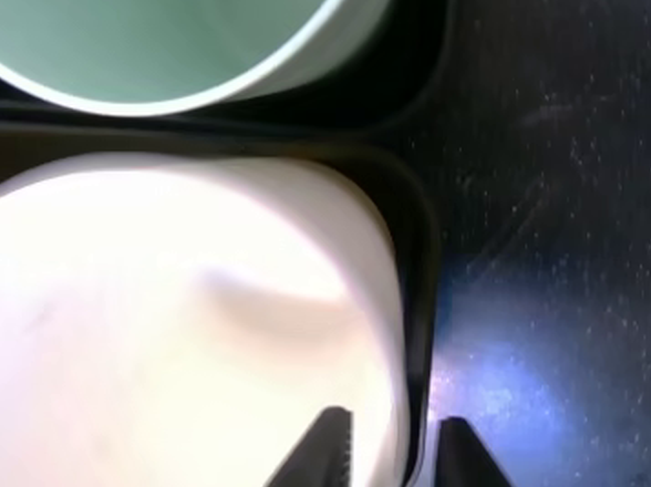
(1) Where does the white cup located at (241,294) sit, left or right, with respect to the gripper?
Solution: left
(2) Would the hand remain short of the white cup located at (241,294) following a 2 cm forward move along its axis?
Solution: yes
